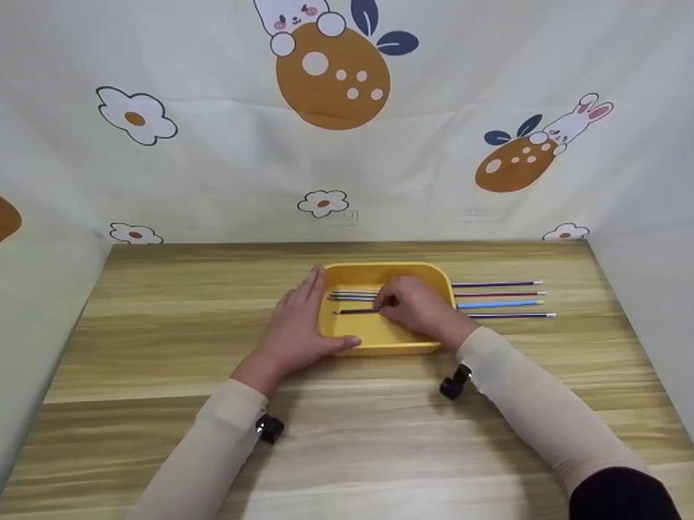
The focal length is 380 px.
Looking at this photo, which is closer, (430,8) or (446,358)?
(430,8)

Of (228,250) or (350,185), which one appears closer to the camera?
(350,185)

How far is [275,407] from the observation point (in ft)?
1.982

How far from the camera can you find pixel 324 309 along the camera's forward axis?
690mm

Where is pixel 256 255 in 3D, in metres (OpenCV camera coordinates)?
(-0.177, -0.009, 0.764)

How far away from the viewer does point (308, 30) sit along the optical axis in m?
0.391

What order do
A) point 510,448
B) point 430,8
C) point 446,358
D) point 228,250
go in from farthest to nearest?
point 228,250
point 446,358
point 510,448
point 430,8

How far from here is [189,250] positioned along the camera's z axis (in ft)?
2.549

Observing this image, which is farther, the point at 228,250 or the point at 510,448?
the point at 228,250

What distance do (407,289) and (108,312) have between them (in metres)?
0.528

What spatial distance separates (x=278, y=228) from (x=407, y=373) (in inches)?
14.05

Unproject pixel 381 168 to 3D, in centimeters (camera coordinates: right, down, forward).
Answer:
(5.4, -14.3, 58.8)

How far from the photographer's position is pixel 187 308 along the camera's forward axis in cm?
70.4

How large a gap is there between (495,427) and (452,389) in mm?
103

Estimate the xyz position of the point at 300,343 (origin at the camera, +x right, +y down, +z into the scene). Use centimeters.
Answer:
(-6.7, 12.2, 56.1)

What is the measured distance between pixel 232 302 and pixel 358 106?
0.426 m

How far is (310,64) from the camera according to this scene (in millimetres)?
420

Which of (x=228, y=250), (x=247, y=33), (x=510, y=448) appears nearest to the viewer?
(x=247, y=33)

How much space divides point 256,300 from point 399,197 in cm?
32.0

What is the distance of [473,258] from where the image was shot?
77.0 centimetres

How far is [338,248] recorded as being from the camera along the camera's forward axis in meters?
0.778

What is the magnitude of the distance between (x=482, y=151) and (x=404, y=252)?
0.277m

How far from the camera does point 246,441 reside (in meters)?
0.497
